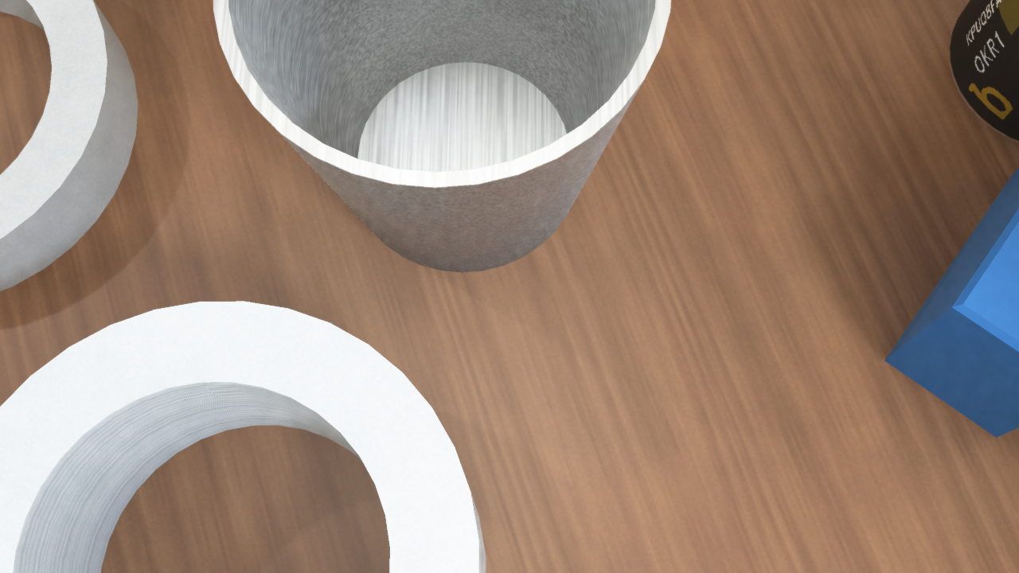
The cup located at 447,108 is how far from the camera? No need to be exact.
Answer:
12 inches
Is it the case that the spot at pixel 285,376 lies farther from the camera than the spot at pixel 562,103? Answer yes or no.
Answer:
no
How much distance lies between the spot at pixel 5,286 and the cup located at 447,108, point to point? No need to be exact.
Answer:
5 inches
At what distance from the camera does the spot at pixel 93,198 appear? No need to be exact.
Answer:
11 inches
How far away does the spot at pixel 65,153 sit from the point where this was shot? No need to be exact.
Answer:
11 inches
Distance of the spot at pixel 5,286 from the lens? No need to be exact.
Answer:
11 inches
